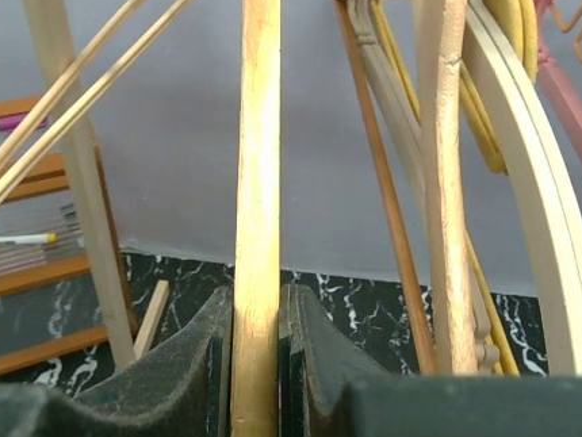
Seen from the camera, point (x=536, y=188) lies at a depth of 19.4 centimeters.
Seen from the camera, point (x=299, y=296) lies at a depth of 12.8 centimeters.
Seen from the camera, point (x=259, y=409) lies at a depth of 11.5 centimeters.
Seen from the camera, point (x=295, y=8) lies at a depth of 51.9 centimeters.
